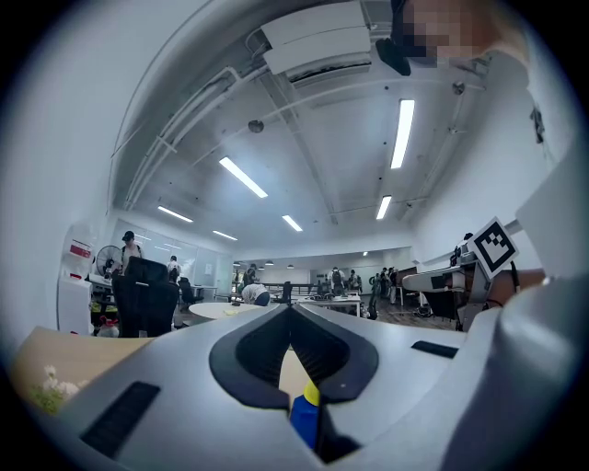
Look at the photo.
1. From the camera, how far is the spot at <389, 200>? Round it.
around 2.9 meters
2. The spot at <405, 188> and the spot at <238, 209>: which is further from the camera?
the spot at <238, 209>
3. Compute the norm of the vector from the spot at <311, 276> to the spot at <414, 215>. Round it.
around 4.5 meters
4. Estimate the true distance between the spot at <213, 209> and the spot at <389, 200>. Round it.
around 5.8 meters
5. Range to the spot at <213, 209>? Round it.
around 4.9 meters
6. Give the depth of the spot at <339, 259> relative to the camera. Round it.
around 5.3 meters
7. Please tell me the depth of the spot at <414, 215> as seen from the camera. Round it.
around 3.9 meters
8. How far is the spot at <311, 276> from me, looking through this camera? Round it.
around 5.3 meters
